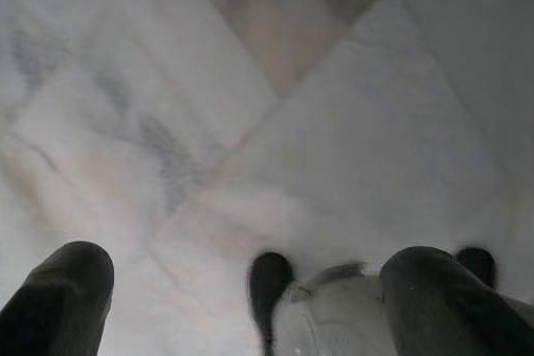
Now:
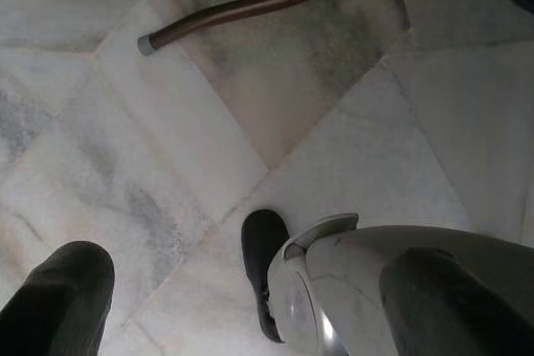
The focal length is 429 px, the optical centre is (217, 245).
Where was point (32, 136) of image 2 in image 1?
[50, 71]
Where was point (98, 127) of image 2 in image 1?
[113, 60]
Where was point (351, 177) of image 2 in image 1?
[362, 104]
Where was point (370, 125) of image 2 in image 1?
[380, 52]
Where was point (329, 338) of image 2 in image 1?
moved
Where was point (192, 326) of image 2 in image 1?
[204, 255]
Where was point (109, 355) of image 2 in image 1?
[122, 286]
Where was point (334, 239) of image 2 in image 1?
moved
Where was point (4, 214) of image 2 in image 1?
[22, 146]
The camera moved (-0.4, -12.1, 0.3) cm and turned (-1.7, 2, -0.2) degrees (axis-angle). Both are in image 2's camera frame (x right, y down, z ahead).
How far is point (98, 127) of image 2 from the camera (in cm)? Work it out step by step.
In image 1: (113, 60)
Lens distortion: small
Without the rotation = (113, 60) rotated by (1.7, -2, 0.2) degrees = (96, 43)
Shift in y = 43 - 127 = -84 px
Pixels from centre = 43 - 245 = -202 px
Depth = (focal length × move down - pixels from centre × move ahead) / shift = (429 × (-12.1) - (-202) × 0.3) / (-84) = (-5190.9 - (-60.6)) / (-84) = -5130.3 / (-84) = 61.1 cm
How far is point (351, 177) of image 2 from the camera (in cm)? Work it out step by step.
In image 1: (362, 104)
Lens distortion: small
Without the rotation = (362, 104) rotated by (1.7, -2, 0.2) degrees = (347, 92)
Shift in y = 92 - 177 = -85 px
Pixels from centre = 92 - 245 = -153 px
Depth = (focal length × move down - pixels from centre × move ahead) / shift = (429 × (-12.1) - (-153) × 0.3) / (-85) = (-5190.9 - (-45.9)) / (-85) = -5145 / (-85) = 60.5 cm
